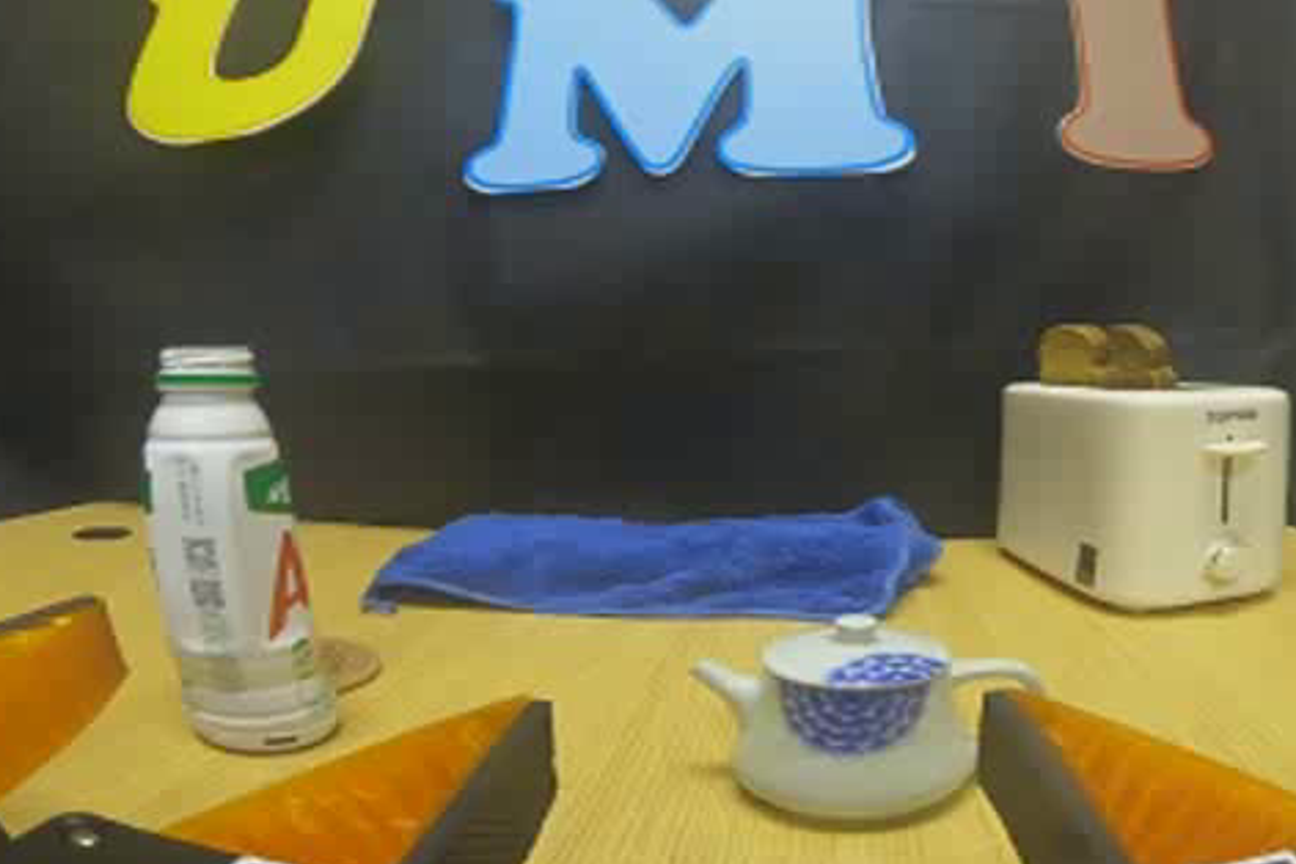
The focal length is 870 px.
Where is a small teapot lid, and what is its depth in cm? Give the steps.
Pixel: (862, 656)
Opposite edges: (766, 650), (945, 650)
Size in the image = 945 - 766 = 179 px
Actual size: about 5.9 cm
Depth = focal length * actual size / size in the image = 870 * 5.9 / 179 = 28.7 cm
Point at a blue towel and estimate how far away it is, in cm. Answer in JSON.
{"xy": [741, 568], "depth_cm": 53.6}
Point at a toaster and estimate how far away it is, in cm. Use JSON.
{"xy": [1143, 471], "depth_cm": 45.3}
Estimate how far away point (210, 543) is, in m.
0.268
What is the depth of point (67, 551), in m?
0.588
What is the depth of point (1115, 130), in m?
0.657
